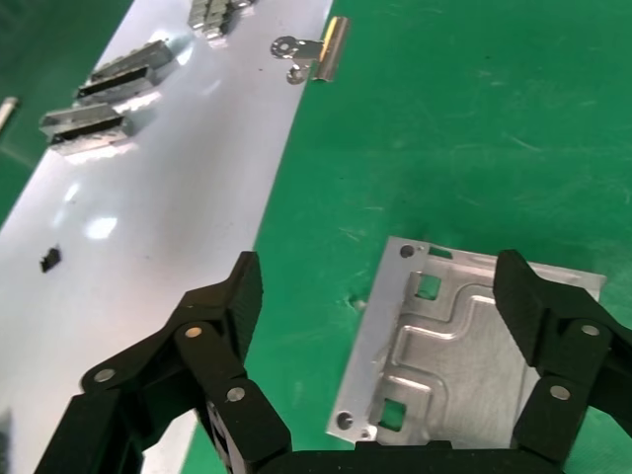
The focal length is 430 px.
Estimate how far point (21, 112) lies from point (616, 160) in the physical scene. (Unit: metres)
2.564 m.
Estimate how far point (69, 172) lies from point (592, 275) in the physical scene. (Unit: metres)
0.622 m.
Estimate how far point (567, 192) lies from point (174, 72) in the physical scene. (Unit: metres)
0.563 m.
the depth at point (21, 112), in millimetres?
2172 mm.
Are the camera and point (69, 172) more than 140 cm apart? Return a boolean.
False
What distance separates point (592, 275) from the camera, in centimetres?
21.3 cm.
